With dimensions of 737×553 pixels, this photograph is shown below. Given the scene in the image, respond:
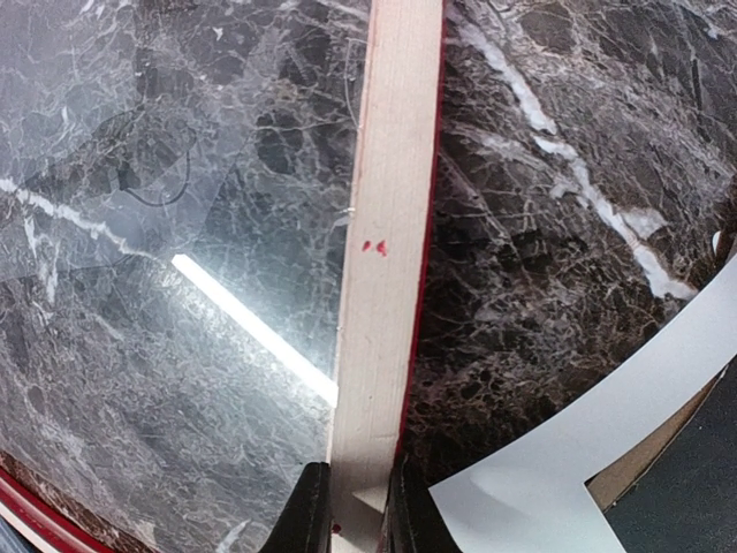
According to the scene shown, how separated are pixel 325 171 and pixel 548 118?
2.42 inches

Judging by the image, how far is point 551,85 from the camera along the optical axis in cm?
8.8

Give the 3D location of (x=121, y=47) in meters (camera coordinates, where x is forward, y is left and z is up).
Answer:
(0.116, 0.092, 0.089)

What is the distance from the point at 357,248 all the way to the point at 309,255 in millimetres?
30

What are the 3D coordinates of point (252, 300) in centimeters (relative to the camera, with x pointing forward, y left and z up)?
(11.1, 3.0, -0.7)

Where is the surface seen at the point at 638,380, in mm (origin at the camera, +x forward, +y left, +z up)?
(82, -73, -27)

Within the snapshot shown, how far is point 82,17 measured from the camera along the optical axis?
4.78 inches

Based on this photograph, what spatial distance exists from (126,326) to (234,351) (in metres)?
0.047

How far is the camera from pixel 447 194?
0.097m

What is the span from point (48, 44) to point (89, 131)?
7.3 centimetres

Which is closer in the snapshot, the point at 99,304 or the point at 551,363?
the point at 551,363

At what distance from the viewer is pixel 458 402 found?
10.1cm

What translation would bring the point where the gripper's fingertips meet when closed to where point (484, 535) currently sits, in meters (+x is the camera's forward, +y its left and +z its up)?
(0.004, -0.038, -0.026)

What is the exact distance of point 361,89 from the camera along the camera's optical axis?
99 millimetres

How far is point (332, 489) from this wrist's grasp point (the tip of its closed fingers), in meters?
0.011

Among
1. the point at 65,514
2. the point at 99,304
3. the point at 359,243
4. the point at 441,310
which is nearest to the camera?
the point at 359,243

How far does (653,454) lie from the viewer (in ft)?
0.278

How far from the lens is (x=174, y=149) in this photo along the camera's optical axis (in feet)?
0.372

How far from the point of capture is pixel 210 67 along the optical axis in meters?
0.108

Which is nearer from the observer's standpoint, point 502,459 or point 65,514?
point 502,459

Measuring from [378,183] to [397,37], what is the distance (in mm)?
34

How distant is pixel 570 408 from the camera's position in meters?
0.087

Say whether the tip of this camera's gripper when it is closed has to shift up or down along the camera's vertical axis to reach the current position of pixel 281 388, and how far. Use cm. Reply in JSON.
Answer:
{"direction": "up", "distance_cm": 1.9}

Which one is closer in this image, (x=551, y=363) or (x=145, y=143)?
(x=551, y=363)

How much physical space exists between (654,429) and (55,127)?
0.799ft

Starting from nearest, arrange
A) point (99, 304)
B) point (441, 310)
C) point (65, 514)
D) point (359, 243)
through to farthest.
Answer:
point (359, 243) → point (441, 310) → point (99, 304) → point (65, 514)

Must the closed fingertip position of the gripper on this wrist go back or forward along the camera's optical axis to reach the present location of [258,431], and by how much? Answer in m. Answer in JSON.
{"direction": "forward", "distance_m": 0.022}
